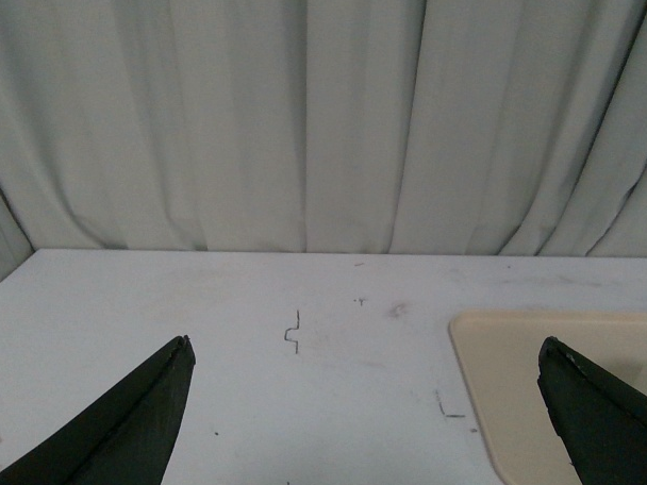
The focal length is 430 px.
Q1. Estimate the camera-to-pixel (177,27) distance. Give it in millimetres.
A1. 430 mm.

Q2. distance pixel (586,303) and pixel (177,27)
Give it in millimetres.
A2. 569 mm.

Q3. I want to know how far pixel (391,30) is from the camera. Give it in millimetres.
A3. 435 mm.

